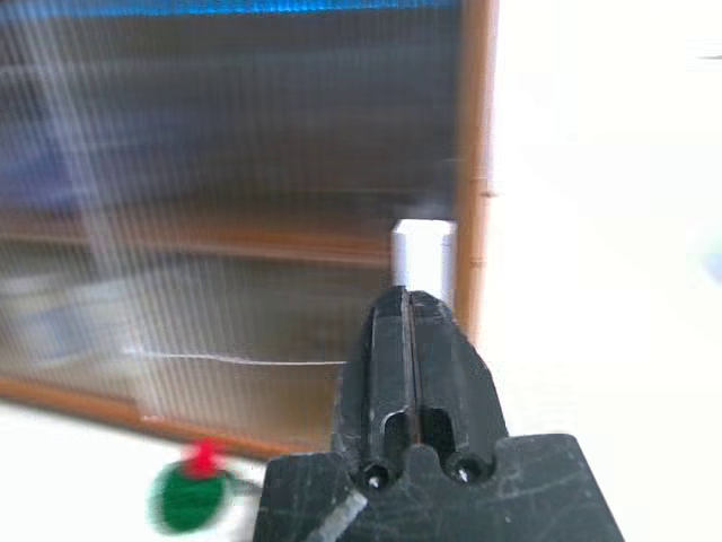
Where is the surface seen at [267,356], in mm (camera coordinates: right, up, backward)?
(-66, -63, -335)

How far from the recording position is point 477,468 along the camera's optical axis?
6.2 centimetres

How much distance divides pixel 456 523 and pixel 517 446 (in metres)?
0.01

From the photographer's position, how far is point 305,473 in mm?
60

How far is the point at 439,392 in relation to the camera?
7.1 centimetres

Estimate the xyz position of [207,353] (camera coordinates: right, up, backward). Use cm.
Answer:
(-11.7, -6.4, -34.9)

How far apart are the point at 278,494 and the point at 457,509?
0.02 meters

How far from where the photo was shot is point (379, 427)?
2.65 inches

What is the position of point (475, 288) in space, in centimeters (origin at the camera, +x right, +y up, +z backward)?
(7.1, -0.9, -26.0)

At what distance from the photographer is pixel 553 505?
0.176 ft

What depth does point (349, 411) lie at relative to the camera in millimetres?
73

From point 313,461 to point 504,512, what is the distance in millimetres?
26

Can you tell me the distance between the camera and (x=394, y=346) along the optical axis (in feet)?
0.27

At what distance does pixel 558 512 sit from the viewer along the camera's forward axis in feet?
0.17

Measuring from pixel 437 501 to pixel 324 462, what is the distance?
0.02m

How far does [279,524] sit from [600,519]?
3.9 centimetres

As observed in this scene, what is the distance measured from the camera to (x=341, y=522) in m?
0.06
